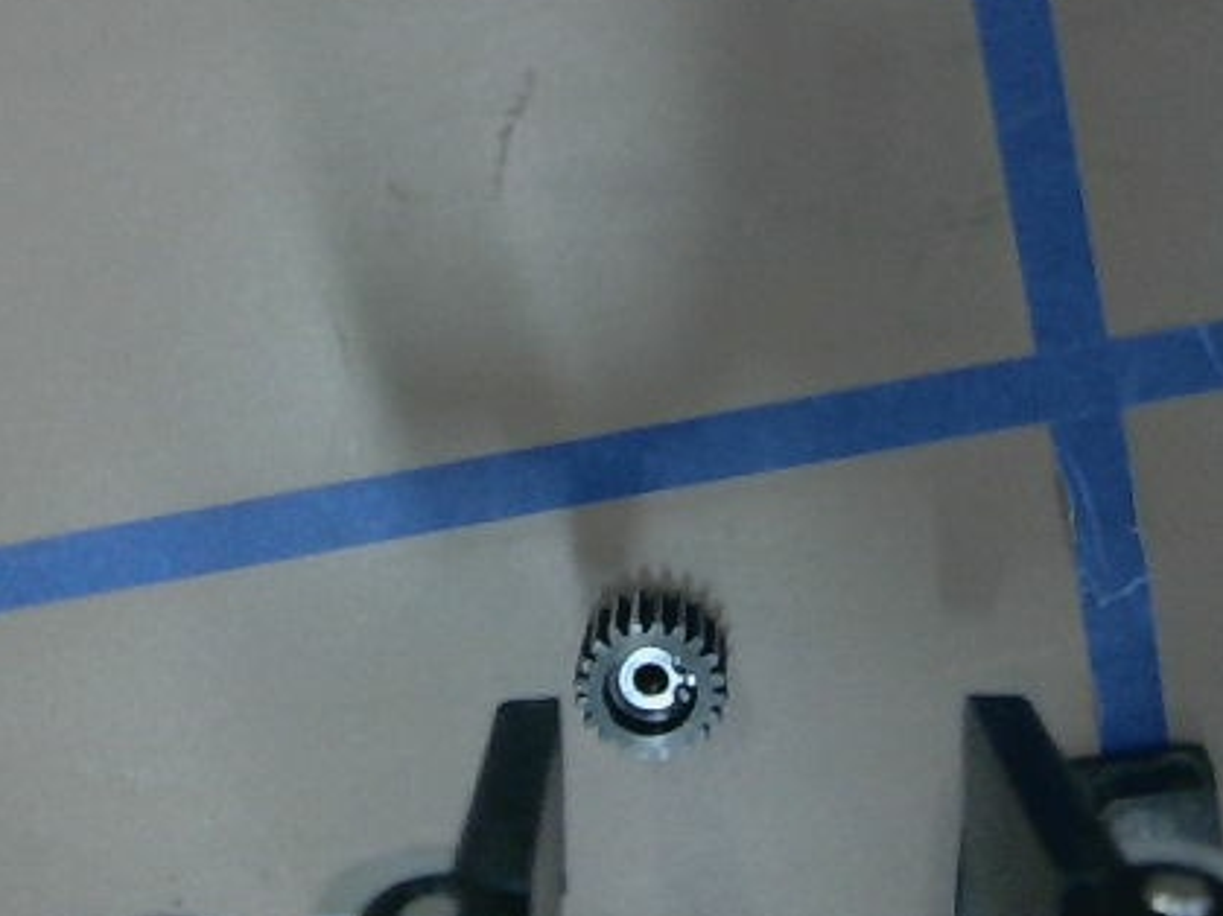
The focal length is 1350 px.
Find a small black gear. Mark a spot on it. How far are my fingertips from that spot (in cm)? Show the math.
Where the fingertips would meet: at (760, 773), depth ~ 16.0 cm
Small black gear: at (652, 663), depth ~ 19.5 cm
Forward = object depth - fingertip depth = 19.5 - 16.0 = 3.5 cm
Right of the fingertips ~ -1.3 cm
Down from the fingertips ~ -0.3 cm
Straight-line distance = sqrt(forward**2 + right**2 + down**2) = sqrt(3.5**2 + (-1.3)**2 + (-0.3)**2) = 3.7 cm
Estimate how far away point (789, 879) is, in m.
0.206
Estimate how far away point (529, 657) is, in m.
0.201
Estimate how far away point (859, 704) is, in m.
0.201
